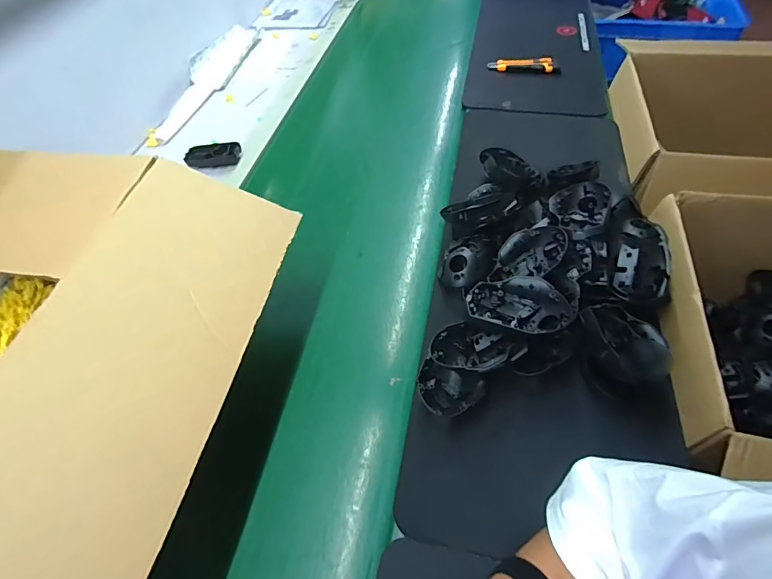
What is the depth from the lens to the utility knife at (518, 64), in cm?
95.7
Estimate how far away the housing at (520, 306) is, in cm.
49.2
